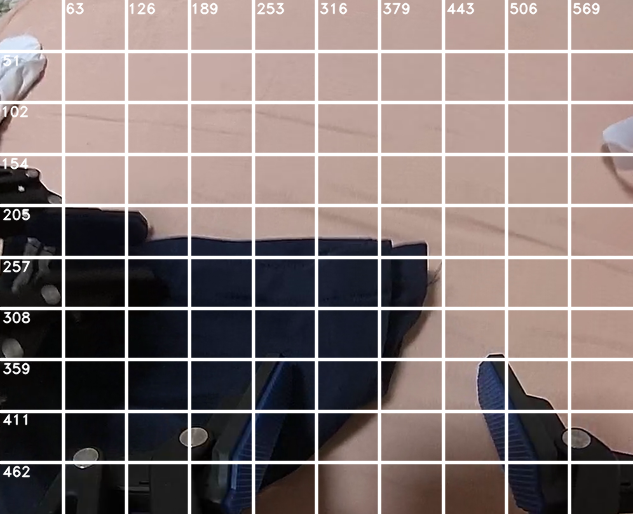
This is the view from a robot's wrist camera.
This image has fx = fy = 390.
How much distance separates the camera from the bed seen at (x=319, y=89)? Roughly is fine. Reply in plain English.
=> The image puts the bed seen at (x=319, y=89) at a depth of 20 cm.
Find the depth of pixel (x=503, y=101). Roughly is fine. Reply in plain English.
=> The range from the camera to pixel (x=503, y=101) is 18 cm.
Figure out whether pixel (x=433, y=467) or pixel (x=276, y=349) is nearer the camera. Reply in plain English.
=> Pixel (x=276, y=349) and pixel (x=433, y=467) differ in depth, and the closer of them is pixel (x=433, y=467).
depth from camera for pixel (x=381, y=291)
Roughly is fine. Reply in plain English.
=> From the lens, pixel (x=381, y=291) is about 13 cm away.
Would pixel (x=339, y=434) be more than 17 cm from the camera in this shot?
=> nope
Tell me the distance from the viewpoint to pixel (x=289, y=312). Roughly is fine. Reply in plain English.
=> Pixel (x=289, y=312) has a depth from the camera of 14 cm.
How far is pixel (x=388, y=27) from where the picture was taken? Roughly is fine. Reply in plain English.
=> In camera coordinates, pixel (x=388, y=27) has a depth of 22 cm.
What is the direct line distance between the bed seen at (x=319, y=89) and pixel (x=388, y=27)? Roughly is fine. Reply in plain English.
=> Pixel (x=388, y=27) lies at a distance from the bed seen at (x=319, y=89) of about 8 cm.
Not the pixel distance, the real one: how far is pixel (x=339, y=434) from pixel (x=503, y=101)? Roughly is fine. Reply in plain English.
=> Taking depth into account, pixel (x=339, y=434) and pixel (x=503, y=101) are 18 cm apart.
